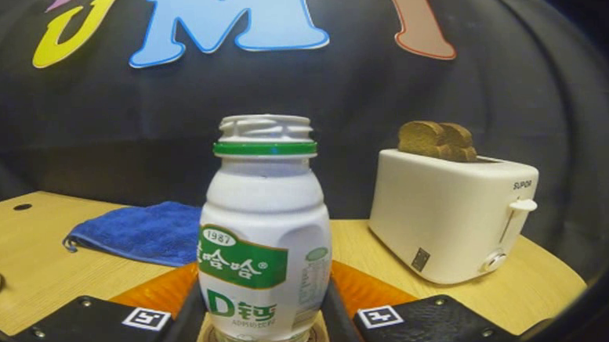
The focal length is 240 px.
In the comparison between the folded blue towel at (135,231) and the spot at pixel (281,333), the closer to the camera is the spot at pixel (281,333).
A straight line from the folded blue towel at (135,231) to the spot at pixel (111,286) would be 105 millimetres long.
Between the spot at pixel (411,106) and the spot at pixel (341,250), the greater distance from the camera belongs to the spot at pixel (411,106).
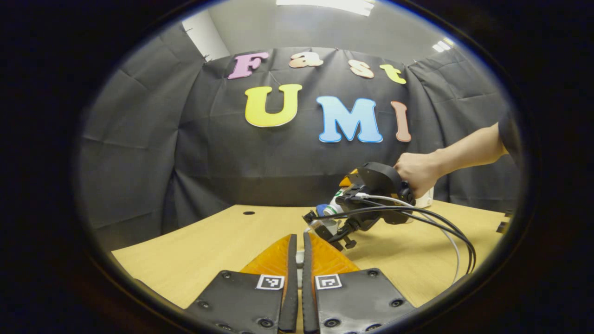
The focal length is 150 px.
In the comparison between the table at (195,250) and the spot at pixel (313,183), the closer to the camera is the table at (195,250).
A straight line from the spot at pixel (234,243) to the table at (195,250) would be 127 millimetres long.
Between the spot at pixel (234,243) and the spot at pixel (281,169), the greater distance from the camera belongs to the spot at pixel (281,169).
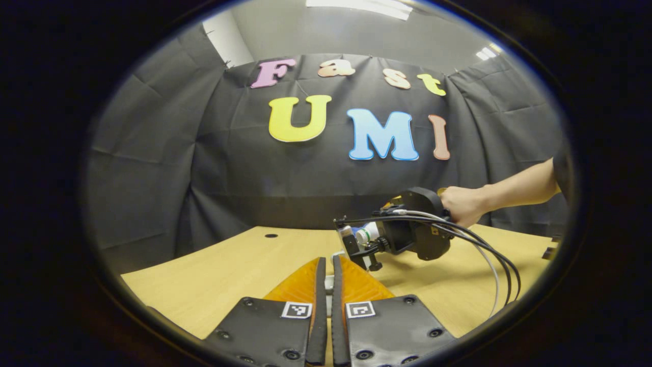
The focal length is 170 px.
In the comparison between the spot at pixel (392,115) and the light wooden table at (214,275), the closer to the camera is the light wooden table at (214,275).
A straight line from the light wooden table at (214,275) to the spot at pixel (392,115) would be 1035 millimetres long.
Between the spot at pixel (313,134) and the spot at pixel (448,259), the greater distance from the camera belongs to the spot at pixel (313,134).
